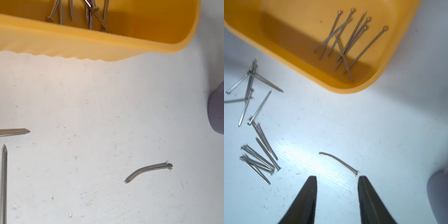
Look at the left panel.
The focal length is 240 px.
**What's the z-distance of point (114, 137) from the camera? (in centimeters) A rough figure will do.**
26

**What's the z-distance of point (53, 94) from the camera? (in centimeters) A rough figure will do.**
21

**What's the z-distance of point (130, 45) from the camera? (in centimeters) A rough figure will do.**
18

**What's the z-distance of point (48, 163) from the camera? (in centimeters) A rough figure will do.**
20

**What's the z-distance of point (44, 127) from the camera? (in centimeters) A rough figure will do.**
20

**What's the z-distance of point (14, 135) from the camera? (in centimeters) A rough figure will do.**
18

